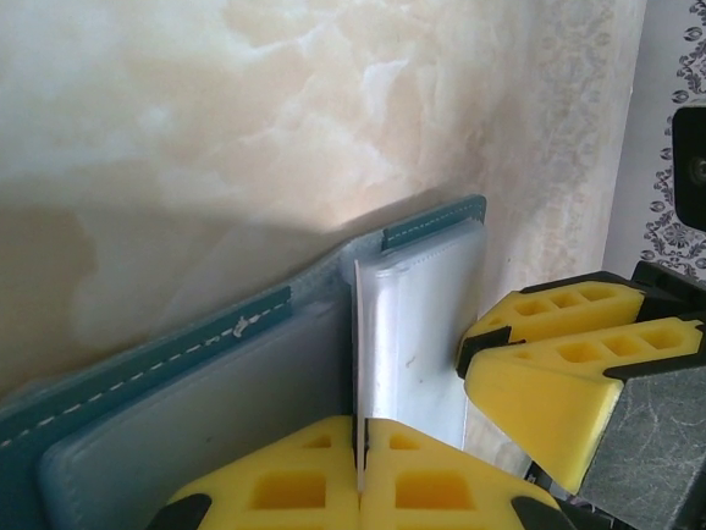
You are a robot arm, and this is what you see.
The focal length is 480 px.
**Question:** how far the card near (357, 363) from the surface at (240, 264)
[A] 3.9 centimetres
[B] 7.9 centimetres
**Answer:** A

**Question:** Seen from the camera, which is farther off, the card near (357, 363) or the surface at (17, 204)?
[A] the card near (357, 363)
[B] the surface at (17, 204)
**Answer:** A

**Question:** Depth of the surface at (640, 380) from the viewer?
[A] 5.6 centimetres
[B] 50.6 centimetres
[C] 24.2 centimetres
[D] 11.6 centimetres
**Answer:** D

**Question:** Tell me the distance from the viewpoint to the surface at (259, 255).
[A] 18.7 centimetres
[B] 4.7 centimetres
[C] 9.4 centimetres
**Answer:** C

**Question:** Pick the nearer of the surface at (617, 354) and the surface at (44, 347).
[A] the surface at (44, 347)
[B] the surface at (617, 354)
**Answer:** A

